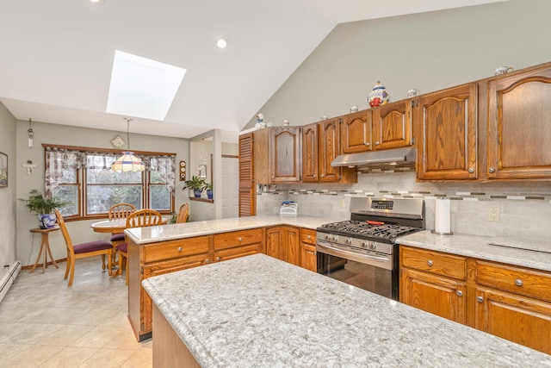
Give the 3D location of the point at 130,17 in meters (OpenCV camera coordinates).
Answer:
(-1.45, -1.66, 2.63)

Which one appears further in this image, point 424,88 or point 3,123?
point 3,123

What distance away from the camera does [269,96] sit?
172 inches

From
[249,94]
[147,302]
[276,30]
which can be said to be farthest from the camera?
[249,94]

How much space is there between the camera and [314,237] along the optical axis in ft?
9.20

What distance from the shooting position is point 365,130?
8.98ft

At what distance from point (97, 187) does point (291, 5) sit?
4653 mm

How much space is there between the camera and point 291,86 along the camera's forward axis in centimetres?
404

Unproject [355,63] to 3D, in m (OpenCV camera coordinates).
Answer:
(0.96, -1.44, 3.15)

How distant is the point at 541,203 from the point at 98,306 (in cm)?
427

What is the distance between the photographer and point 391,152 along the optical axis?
2479 mm

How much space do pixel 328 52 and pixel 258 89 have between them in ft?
3.97

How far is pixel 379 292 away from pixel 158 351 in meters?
1.76

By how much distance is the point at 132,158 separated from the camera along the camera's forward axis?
170 inches

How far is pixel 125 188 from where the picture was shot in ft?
17.7

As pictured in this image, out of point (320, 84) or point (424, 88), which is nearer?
point (424, 88)

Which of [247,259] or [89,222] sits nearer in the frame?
[247,259]

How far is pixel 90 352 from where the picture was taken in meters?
2.19

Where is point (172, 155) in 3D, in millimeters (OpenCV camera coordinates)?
(-2294, -634, 5891)

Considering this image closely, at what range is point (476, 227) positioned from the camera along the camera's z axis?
89.4 inches

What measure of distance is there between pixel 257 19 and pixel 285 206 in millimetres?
2301

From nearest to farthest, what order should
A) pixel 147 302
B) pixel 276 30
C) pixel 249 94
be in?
1. pixel 147 302
2. pixel 276 30
3. pixel 249 94

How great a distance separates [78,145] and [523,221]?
20.4 ft
